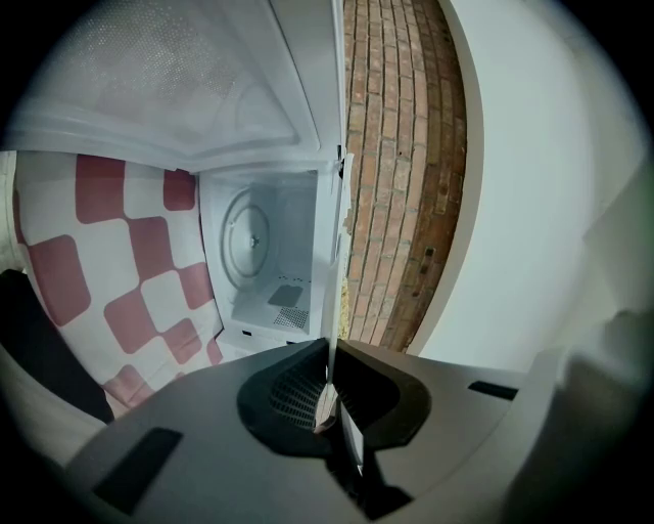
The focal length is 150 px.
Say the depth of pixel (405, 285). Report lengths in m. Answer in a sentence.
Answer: The camera is separated from pixel (405, 285) by 0.604 meters.
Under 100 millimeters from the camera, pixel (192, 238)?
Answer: no
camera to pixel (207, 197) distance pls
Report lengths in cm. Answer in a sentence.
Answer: Pixel (207, 197) sits 20.9 centimeters from the camera.
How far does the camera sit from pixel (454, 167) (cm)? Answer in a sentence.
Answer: In camera coordinates, pixel (454, 167) has a depth of 43.0 centimeters.
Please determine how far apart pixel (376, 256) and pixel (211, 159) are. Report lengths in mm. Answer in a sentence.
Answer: The real-world distance between pixel (376, 256) and pixel (211, 159) is approximately 559 millimeters.
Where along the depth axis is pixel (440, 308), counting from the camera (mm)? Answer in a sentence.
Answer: From the lens, pixel (440, 308) is about 496 millimeters away.
